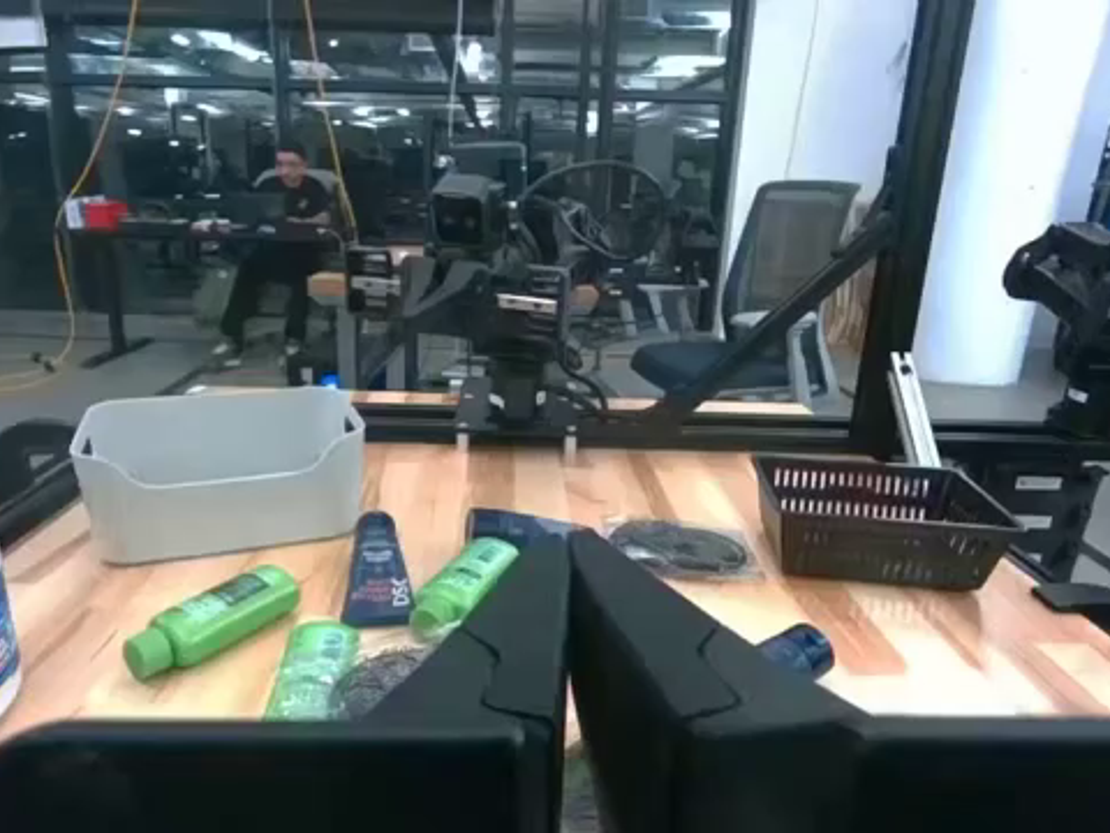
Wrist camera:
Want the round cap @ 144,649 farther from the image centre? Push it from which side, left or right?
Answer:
right
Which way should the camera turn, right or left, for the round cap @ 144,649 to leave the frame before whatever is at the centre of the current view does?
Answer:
right
